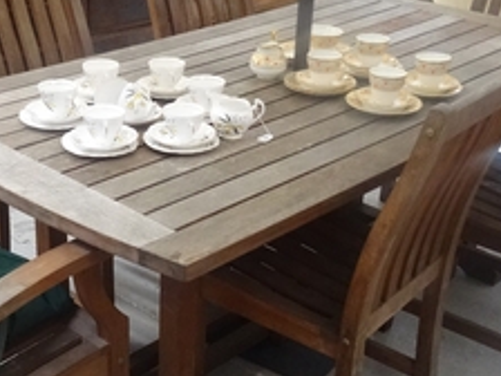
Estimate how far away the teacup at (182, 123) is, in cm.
164.7
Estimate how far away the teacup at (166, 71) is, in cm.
188.9
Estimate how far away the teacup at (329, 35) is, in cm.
205.7
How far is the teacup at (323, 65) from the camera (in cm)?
196.7
